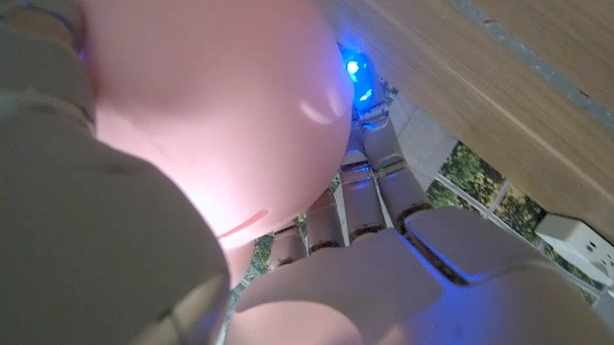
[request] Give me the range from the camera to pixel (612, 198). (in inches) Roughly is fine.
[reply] 13 in
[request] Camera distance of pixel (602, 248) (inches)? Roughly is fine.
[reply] 17 in
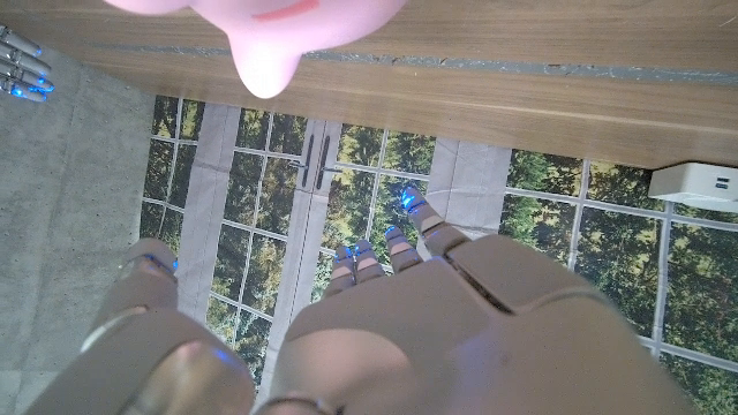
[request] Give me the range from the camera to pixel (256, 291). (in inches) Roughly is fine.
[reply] 27 in
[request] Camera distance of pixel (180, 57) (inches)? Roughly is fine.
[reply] 19 in
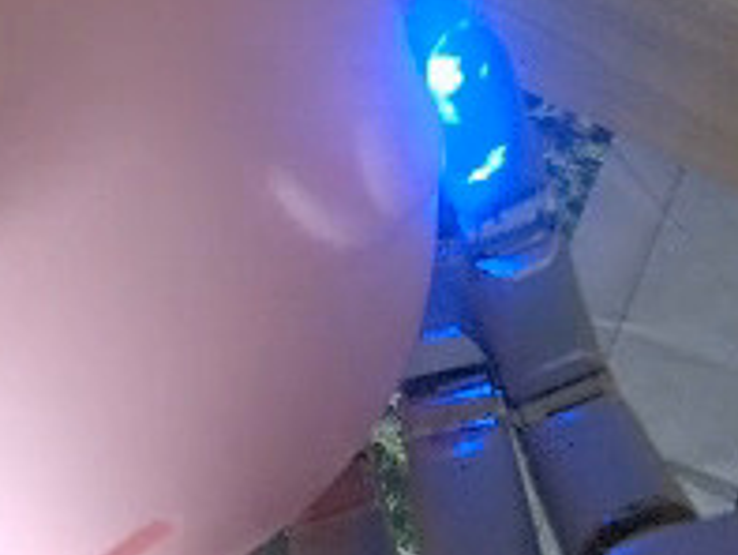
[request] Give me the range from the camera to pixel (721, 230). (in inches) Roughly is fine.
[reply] 22 in
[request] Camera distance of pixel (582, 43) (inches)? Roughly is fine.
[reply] 19 in
